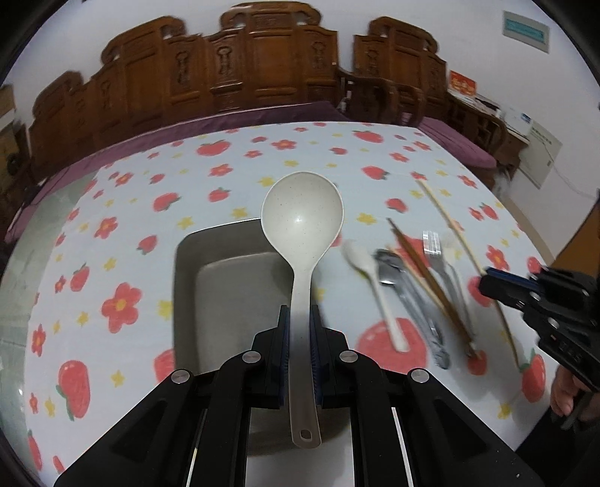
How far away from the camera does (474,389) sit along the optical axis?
6.55 inches

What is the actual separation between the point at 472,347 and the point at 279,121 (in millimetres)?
970

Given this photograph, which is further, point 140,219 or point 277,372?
point 140,219

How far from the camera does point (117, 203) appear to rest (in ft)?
1.130

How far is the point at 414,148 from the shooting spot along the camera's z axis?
0.502 m

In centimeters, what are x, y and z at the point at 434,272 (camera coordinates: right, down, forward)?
(17.6, 2.3, 26.5)

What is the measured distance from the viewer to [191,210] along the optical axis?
32.4cm

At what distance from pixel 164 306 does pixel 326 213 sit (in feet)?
0.674

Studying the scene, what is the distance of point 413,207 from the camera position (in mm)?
344

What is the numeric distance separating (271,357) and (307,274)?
0.203ft

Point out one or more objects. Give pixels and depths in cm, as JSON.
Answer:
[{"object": "big cream ladle", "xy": [302, 213], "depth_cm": 15.1}, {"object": "grey metal box", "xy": [225, 278], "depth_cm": 24.8}]

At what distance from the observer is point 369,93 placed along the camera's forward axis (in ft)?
2.398

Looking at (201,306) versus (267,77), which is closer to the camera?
(201,306)

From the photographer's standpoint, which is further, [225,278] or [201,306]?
[225,278]

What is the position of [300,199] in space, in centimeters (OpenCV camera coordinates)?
(0.0, -3.7, 15.2)

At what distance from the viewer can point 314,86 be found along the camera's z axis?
3.211 ft

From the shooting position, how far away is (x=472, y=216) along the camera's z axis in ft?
1.130

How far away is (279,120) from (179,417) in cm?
101.0
